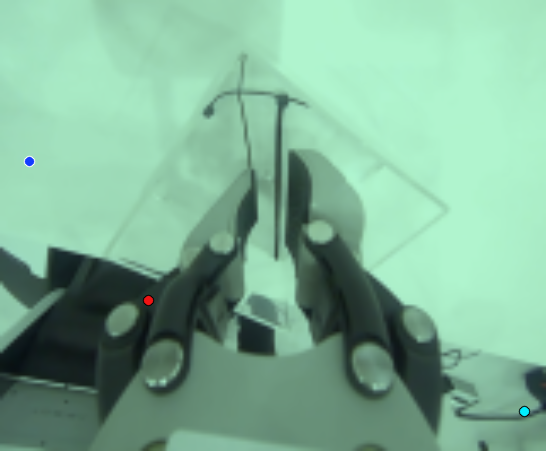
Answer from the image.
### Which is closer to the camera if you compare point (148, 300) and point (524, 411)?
point (148, 300)

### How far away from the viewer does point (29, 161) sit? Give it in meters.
about 0.127 meters

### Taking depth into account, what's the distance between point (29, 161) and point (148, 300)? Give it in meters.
about 0.107 meters

